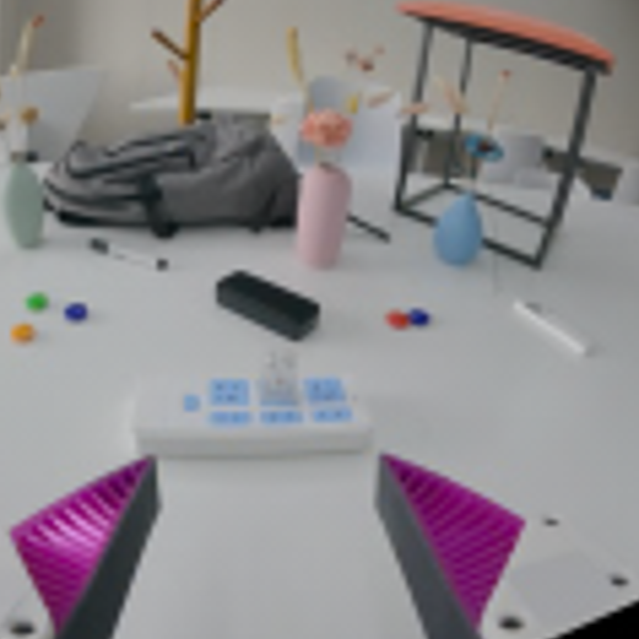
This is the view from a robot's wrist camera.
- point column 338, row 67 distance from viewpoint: 2555 millimeters
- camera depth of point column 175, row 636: 253 millimeters
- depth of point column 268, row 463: 405 millimeters
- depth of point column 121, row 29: 2194 millimeters
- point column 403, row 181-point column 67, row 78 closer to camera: point column 403, row 181
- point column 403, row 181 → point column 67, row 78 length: 1232 millimeters
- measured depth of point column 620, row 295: 830 millimeters
